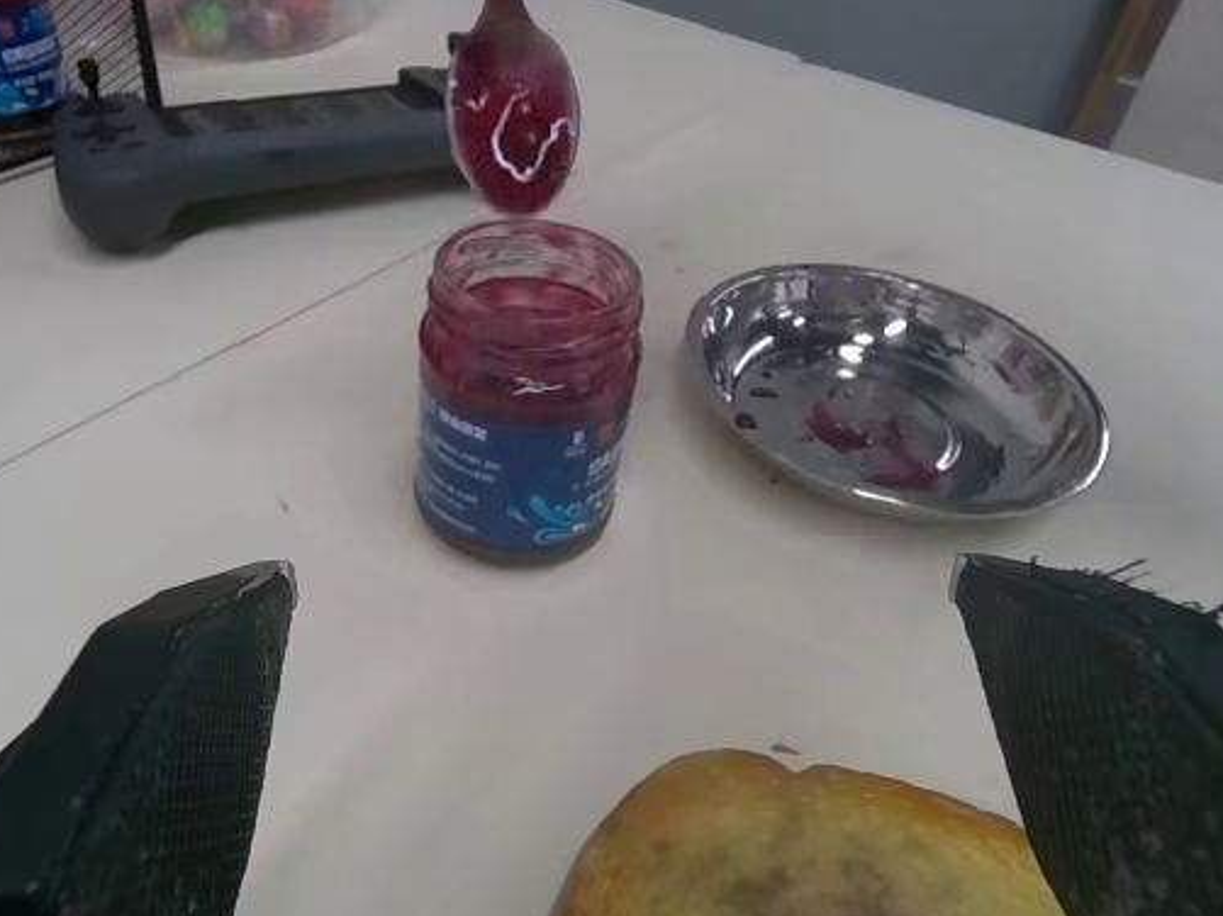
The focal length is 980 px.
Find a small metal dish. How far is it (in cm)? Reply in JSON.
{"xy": [880, 388], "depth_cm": 35.2}
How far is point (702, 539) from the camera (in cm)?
28.9
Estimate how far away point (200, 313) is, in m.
0.35
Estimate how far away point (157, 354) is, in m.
0.33
